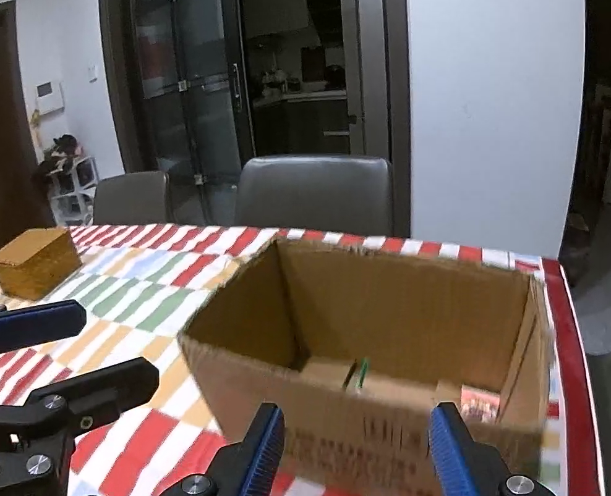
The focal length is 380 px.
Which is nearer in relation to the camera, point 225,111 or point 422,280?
point 422,280

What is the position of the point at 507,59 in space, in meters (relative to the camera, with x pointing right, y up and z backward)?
(0.617, 0.645, -1.008)

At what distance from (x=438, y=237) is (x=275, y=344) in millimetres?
1184

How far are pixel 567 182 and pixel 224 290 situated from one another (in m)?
1.28

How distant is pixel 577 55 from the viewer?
882mm

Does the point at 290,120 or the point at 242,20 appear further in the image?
the point at 290,120

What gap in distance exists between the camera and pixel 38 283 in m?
0.66

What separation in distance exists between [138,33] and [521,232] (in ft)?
6.76

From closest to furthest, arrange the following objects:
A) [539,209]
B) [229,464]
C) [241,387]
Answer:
1. [229,464]
2. [241,387]
3. [539,209]

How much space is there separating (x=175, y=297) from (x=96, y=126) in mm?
1876

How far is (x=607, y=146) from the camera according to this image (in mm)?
2480

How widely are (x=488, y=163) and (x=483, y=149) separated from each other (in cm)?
5.4

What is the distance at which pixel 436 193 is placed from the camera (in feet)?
4.38

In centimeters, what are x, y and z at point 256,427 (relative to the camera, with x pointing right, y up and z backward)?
(-1.5, -5.0, -9.9)

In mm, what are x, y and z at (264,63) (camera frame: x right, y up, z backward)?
(-474, 1967, -3703)

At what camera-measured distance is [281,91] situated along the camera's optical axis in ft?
11.92

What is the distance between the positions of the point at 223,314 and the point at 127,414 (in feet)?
0.68

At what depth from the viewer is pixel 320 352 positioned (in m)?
0.39

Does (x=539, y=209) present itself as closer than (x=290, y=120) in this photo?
Yes

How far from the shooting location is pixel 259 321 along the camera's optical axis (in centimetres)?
33.6

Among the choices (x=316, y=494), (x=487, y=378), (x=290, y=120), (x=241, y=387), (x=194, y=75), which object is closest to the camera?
(x=241, y=387)

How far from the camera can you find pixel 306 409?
0.675ft

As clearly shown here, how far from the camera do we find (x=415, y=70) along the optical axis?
3.822 ft
